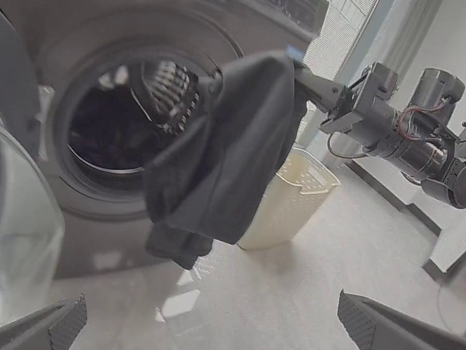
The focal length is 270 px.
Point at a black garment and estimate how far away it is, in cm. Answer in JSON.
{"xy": [205, 185], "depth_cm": 27.5}
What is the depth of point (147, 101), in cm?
73.1
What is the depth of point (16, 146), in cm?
21.5
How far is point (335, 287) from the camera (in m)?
1.012
